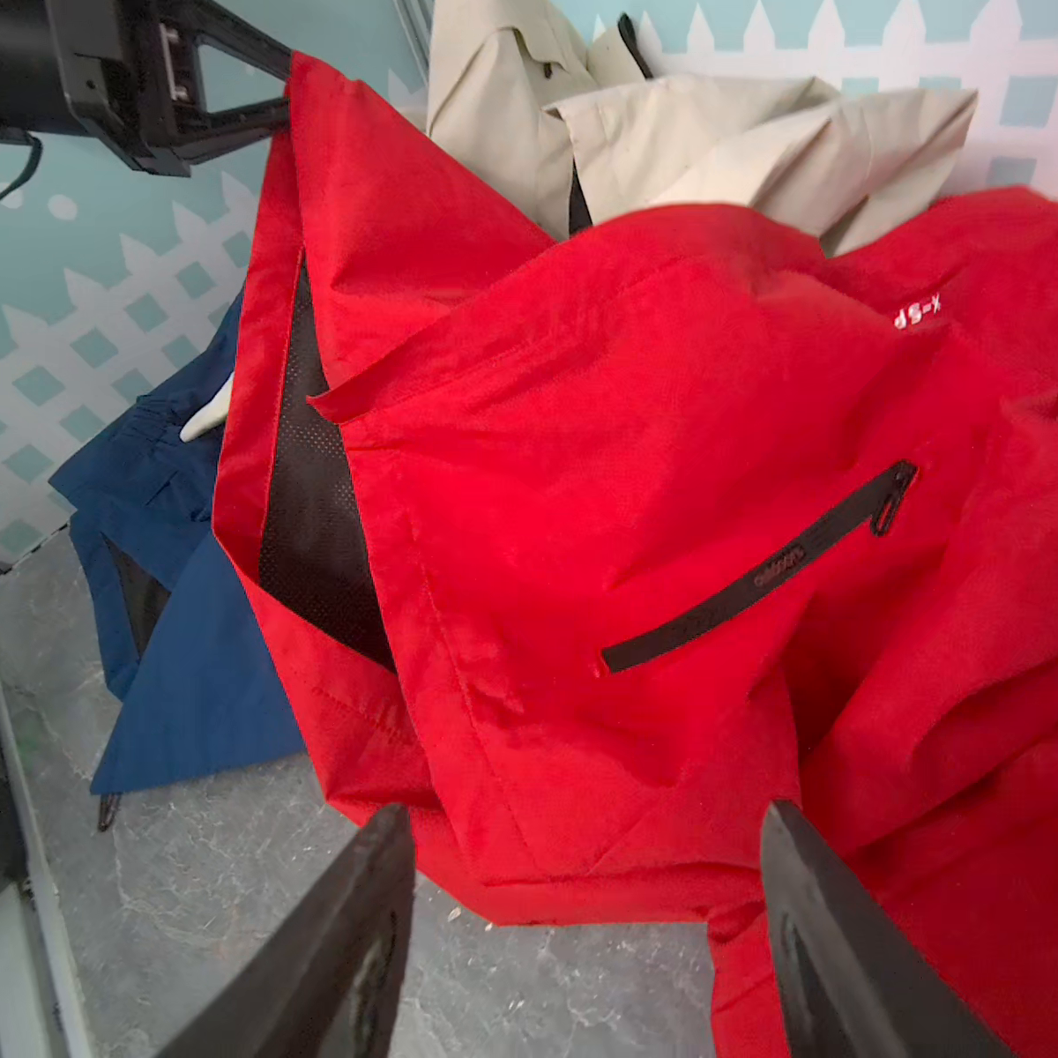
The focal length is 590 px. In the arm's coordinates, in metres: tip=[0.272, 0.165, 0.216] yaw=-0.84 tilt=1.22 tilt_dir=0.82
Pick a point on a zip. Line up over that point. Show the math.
Zip: at (869, 509)
Spot straight below the gripper: (708, 993)
Error right in the picture ≈ 0.107 m
Error up in the picture ≈ 0.178 m
Picture right, in the arm's axes = (cos(yaw), sin(yaw)) = (cos(-0.84), sin(-0.84)) = (0.667, -0.745)
Picture up, in the arm's axes = (-sin(yaw), cos(yaw)) = (0.745, 0.667)
Move = error right × picture right + error up × picture up = 0.107 × (0.667, -0.745) + 0.178 × (0.745, 0.667) = (0.204, 0.039) m
Goal = tip + move = (0.272, 0.165) + (0.204, 0.039) = (0.476, 0.204) m
Length of the move = √(0.204² + 0.039²) = 0.208 m
Lined up to begin with (within 0.02 m)? 0.208 ≥ 0.02, so no
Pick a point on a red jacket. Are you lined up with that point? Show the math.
Red jacket: at (957, 534)
Spot straight below the gripper: (708, 993)
Error right in the picture ≈ 0.127 m
Error up in the picture ≈ 0.134 m
Picture right, in the arm's axes = (cos(yaw), sin(yaw)) = (cos(-0.84), sin(-0.84)) = (0.667, -0.745)
Picture up, in the arm's axes = (-sin(yaw), cos(yaw)) = (0.745, 0.667)
Move = error right × picture right + error up × picture up = 0.127 × (0.667, -0.745) + 0.134 × (0.745, 0.667) = (0.185, -0.005) m
Goal = tip + move = (0.272, 0.165) + (0.185, -0.005) = (0.457, 0.160) m
Length of the move = √(0.185² + (-0.005)²) = 0.185 m
Lined up (within 0.02 m)? 0.185 ≥ 0.02, so no
